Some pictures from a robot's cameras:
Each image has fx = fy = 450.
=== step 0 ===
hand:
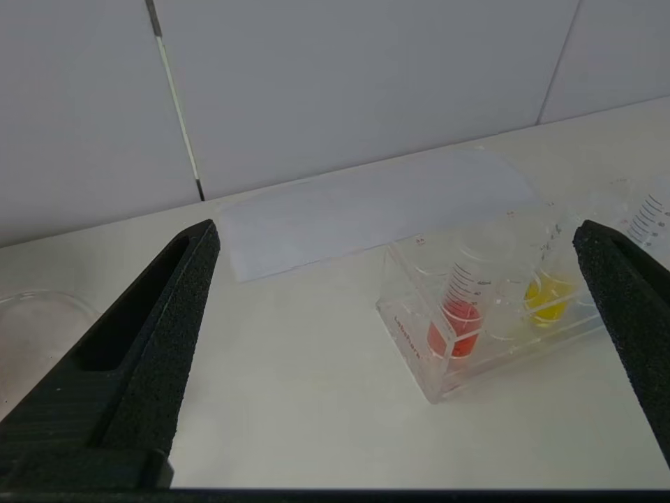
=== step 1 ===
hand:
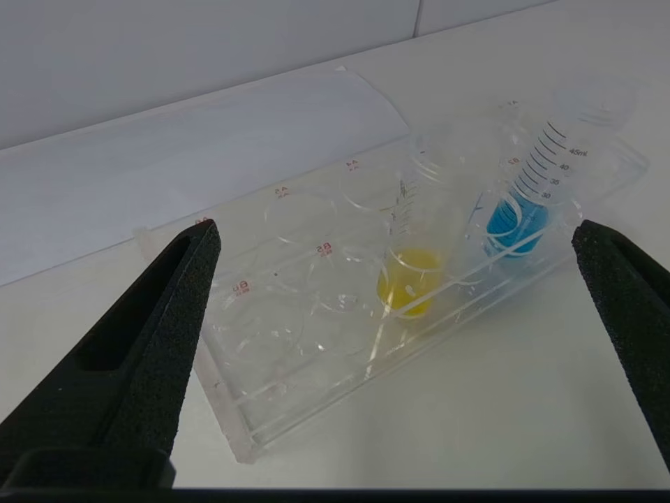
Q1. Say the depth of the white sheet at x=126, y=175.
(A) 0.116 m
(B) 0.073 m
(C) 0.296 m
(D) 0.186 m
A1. C

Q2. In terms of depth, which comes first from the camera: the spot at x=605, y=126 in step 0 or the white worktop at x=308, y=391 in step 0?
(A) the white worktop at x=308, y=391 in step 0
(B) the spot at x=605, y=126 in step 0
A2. A

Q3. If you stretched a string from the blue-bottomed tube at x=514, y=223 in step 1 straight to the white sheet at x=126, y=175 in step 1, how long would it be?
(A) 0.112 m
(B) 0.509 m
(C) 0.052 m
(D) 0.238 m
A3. D

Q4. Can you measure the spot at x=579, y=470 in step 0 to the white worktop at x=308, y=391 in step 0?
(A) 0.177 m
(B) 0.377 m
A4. A

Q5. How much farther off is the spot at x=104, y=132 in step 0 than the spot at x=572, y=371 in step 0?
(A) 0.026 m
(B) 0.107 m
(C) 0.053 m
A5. C

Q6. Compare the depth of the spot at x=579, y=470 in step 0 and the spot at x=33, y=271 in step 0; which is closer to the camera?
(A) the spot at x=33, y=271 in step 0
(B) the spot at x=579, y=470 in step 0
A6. B

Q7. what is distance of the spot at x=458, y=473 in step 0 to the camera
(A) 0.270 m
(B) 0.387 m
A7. A

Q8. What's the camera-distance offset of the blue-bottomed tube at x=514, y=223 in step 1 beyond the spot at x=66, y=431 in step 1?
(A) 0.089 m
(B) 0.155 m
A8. B

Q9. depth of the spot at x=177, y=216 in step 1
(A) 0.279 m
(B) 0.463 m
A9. A

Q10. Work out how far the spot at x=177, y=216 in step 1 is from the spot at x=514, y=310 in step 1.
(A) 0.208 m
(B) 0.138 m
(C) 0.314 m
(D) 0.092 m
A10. A

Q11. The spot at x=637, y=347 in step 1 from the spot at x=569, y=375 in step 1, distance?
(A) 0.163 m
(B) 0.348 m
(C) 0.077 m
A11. A

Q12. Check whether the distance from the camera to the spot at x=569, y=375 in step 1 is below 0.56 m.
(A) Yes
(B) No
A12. A

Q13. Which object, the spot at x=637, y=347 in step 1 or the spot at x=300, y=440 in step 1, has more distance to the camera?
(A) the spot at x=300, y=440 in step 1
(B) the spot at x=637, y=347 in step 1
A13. A

